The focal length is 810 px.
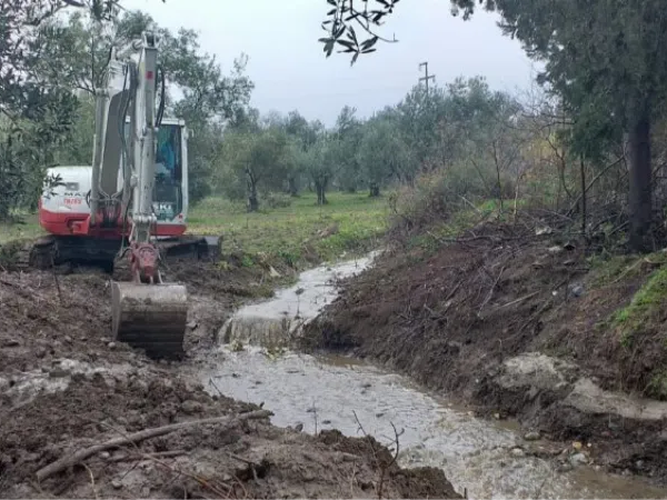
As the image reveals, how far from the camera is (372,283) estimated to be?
15043 millimetres

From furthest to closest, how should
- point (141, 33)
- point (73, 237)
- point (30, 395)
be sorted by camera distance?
point (73, 237)
point (141, 33)
point (30, 395)

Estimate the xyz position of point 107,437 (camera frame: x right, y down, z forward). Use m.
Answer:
(-1.54, 1.27, 5.48)

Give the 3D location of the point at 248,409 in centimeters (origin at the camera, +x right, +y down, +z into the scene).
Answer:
(-73, 136, 694)

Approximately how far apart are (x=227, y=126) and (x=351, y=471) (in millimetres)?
41586

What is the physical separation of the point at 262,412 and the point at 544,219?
26.1 feet

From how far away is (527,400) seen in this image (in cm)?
913

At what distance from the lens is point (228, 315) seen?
48.0 feet

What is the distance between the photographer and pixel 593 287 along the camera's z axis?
1025 cm

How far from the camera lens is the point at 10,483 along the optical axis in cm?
499

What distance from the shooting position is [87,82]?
21.7ft

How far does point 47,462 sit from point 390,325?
8.11 meters

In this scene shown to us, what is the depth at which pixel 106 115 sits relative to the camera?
12.4m

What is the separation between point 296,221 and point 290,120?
38.6 meters

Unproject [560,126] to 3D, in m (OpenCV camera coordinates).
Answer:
(4.11, -2.24, 14.89)

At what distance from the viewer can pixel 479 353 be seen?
10652 millimetres

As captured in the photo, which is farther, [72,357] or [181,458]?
[72,357]

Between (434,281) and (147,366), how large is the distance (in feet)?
17.4

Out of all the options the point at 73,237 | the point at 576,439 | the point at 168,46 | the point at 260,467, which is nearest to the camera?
the point at 260,467

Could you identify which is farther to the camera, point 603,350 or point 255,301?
point 255,301

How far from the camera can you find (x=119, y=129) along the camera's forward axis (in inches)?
471

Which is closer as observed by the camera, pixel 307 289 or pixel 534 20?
pixel 534 20

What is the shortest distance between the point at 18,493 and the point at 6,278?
857 centimetres
